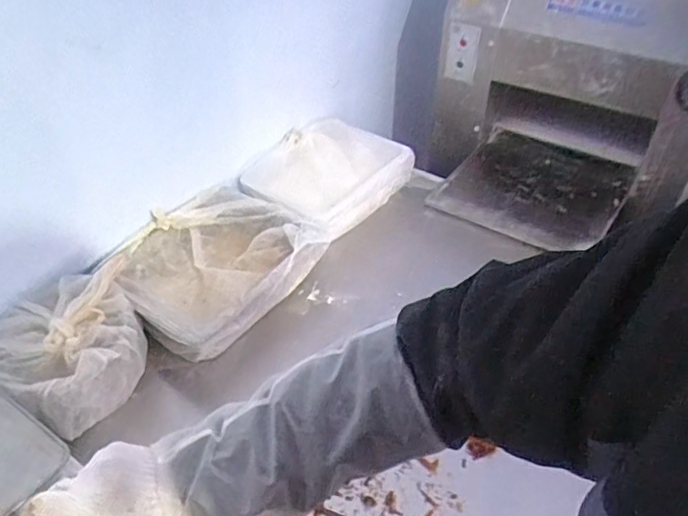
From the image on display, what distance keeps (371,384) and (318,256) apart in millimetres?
601

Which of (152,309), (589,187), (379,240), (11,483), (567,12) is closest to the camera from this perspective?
(11,483)

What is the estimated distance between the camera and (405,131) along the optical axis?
1.439 m

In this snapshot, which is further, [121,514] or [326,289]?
[326,289]

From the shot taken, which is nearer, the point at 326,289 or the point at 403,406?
the point at 403,406

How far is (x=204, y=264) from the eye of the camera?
98.9cm

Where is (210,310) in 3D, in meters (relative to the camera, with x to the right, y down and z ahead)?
(-0.213, 0.085, 0.883)

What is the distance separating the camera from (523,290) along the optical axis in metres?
0.370

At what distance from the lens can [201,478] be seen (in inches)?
17.36

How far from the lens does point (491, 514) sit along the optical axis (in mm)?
732

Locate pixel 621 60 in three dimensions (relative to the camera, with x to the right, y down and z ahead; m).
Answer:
(0.525, -0.373, 1.094)

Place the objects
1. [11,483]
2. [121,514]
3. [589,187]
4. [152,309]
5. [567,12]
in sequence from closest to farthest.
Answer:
1. [121,514]
2. [11,483]
3. [152,309]
4. [567,12]
5. [589,187]

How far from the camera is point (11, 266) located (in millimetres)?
816

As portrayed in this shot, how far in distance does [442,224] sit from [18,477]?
34.79 inches

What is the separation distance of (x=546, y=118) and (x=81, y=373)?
1.097 metres

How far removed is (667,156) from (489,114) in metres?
0.396

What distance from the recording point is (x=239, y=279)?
929 mm

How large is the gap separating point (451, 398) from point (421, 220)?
0.837 meters

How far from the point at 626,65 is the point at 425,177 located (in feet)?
1.448

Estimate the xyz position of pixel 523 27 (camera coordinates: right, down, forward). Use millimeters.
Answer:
(350, -450, 1123)

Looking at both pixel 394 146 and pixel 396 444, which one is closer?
pixel 396 444

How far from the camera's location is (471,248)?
1.165m

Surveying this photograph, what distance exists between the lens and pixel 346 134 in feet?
4.164
